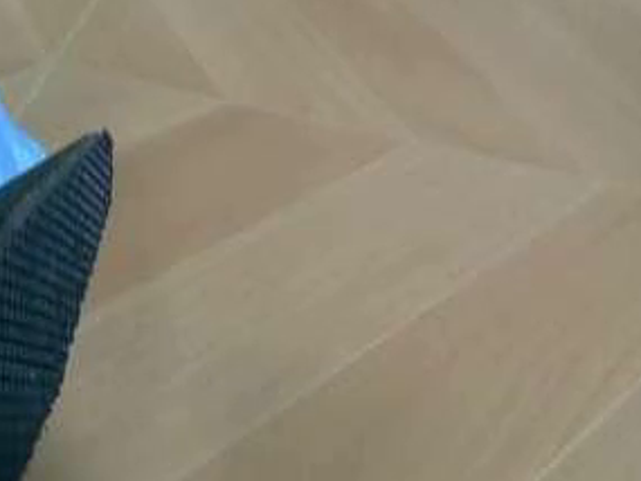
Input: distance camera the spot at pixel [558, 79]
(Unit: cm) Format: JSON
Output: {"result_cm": 85.3}
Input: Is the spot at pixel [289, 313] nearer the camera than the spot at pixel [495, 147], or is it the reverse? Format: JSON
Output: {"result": "spot at pixel [289, 313]"}
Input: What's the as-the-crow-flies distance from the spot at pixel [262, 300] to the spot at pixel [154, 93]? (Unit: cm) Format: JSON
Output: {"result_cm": 25.5}
